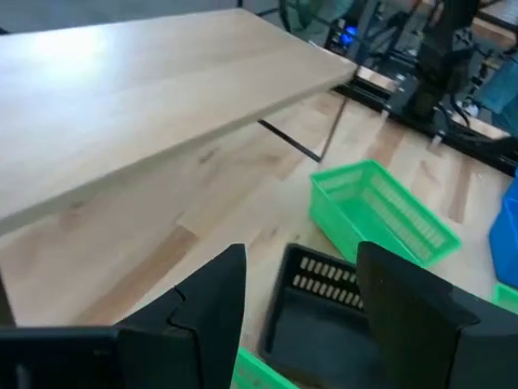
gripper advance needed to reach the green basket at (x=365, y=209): 34.4 cm.
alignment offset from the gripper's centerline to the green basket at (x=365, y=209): Right 11.9 cm, down 12.0 cm.
